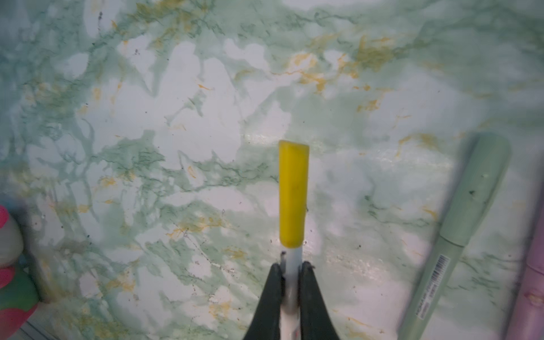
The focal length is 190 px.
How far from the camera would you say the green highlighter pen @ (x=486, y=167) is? 10.2 cm
